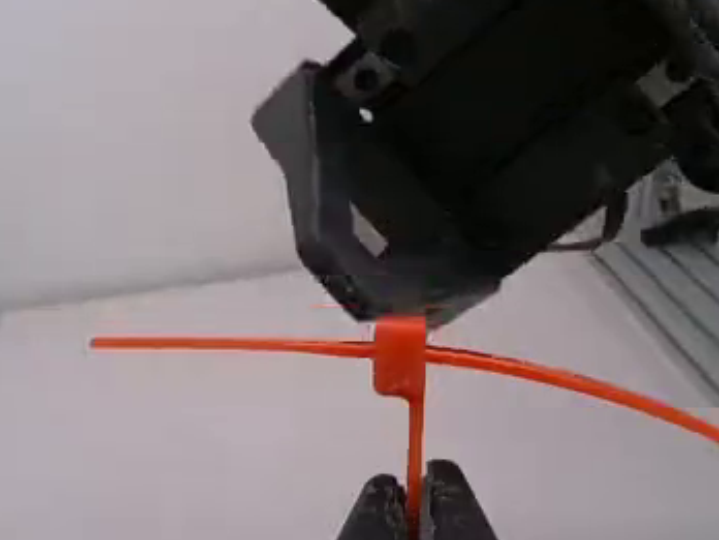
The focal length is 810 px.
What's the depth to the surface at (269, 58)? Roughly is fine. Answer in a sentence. In this image, the depth of the surface at (269, 58) is roughly 0.86 metres.
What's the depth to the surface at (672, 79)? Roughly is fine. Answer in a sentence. In this image, the depth of the surface at (672, 79) is roughly 0.18 metres.
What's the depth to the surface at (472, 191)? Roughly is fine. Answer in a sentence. In this image, the depth of the surface at (472, 191) is roughly 0.19 metres.
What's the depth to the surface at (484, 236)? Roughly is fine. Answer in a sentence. In this image, the depth of the surface at (484, 236) is roughly 0.19 metres.
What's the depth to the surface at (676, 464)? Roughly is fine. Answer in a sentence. In this image, the depth of the surface at (676, 464) is roughly 0.64 metres.
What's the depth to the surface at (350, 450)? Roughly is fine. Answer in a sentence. In this image, the depth of the surface at (350, 450) is roughly 0.69 metres.
